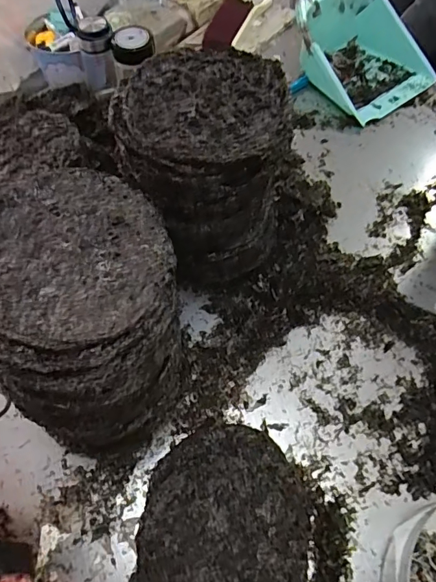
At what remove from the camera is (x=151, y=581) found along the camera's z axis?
513 millimetres

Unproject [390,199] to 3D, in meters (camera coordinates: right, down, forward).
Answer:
(0.317, -0.168, 0.822)

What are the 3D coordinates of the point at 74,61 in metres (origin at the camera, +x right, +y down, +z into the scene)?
(-0.271, -0.433, 0.821)

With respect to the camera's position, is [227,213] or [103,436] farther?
[227,213]

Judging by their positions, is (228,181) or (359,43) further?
(359,43)

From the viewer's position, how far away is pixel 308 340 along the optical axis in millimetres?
686

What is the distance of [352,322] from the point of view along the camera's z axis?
70.0 cm

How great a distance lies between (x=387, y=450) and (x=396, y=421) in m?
0.043

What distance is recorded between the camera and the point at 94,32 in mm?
754

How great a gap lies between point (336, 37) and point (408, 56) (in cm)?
19.2

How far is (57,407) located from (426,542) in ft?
1.473

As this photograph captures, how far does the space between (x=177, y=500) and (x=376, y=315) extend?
39.9cm

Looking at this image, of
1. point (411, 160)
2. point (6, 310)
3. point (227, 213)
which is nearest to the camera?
point (6, 310)

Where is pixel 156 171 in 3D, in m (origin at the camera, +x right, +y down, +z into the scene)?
(-0.070, -0.135, 0.497)

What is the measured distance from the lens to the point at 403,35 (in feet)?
3.365

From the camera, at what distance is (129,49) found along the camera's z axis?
77.1 cm

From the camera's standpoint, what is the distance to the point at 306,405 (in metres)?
0.638

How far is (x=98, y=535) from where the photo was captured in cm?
55.4

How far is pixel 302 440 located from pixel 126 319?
12.96 inches

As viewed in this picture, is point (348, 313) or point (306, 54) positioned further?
point (306, 54)

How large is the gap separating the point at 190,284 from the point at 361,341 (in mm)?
277

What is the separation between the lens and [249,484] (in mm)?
563

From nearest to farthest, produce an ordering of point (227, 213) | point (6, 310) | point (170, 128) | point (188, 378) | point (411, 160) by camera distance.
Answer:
point (6, 310) → point (170, 128) → point (227, 213) → point (188, 378) → point (411, 160)
